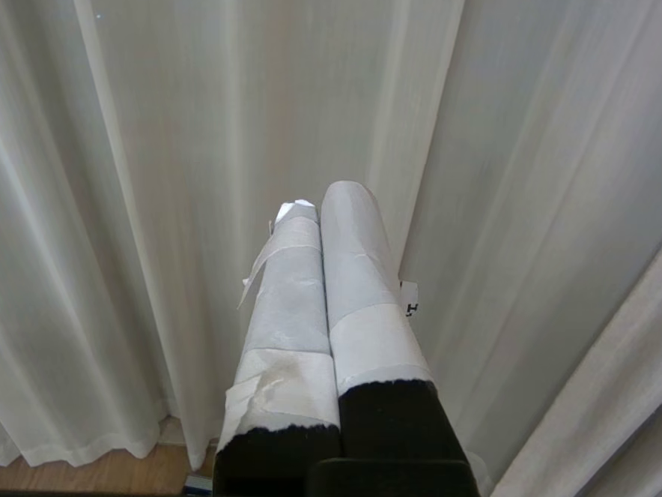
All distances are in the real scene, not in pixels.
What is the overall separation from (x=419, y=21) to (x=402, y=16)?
0.020 m

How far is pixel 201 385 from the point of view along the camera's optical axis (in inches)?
37.72

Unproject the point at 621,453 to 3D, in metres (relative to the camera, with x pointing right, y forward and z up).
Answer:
(0.511, 0.908, -0.363)

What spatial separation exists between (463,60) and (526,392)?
0.628m

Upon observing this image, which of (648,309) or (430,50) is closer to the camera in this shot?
(430,50)

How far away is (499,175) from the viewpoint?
0.689 meters

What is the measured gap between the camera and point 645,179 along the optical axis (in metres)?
0.640

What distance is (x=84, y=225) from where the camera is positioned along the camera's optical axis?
0.724 metres

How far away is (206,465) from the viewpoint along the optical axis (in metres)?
1.119

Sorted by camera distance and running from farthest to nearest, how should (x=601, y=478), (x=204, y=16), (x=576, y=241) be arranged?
1. (x=601, y=478)
2. (x=576, y=241)
3. (x=204, y=16)

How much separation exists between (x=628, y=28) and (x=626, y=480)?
0.794 meters

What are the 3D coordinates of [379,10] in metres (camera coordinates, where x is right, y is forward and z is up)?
(0.053, 0.542, 0.264)

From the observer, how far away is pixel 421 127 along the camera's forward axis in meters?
0.602

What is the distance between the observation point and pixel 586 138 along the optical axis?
59.2 cm

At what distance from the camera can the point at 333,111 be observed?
0.622 metres

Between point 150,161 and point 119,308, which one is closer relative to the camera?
point 150,161

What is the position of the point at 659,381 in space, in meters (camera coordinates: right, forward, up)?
(0.484, 0.767, -0.196)

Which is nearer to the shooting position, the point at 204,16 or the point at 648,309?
the point at 204,16

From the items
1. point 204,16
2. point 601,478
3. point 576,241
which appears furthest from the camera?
point 601,478

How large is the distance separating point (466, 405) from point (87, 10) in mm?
895

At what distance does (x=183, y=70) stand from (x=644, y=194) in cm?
59.7

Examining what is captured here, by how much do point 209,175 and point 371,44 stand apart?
0.268 meters

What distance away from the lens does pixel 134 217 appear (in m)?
0.639
